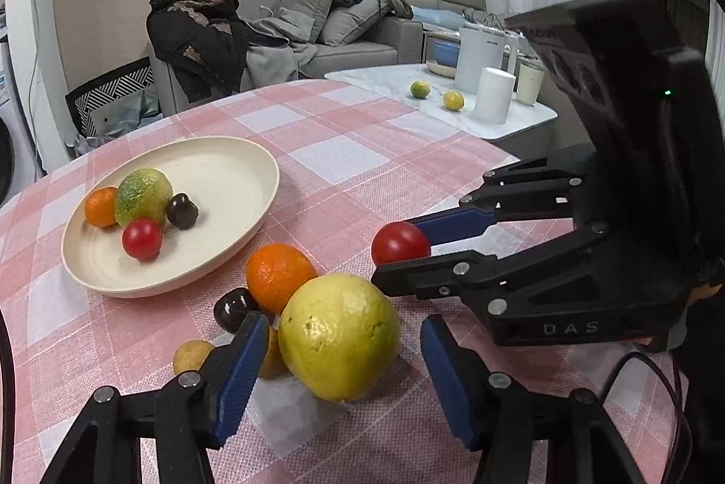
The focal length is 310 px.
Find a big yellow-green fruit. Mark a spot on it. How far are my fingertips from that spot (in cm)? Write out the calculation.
Where the fingertips would meet: at (342, 317), depth ≈ 13.1 cm
Big yellow-green fruit: at (338, 327), depth ≈ 12.8 cm
Forward = object depth - fingertip depth = 12.8 - 13.1 = -0.3 cm
Right of the fingertips ≈ -0.2 cm
Down from the fingertips ≈ 0.4 cm
Total distance = √(forward² + right² + down²) = √((-0.3)² + (-0.2)² + 0.4²) = 0.5 cm
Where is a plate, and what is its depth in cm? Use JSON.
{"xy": [229, 177], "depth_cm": 31.9}
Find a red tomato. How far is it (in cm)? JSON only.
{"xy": [143, 234], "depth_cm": 21.7}
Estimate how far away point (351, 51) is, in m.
1.560
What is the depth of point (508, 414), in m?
0.056
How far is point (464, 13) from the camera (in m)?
2.318
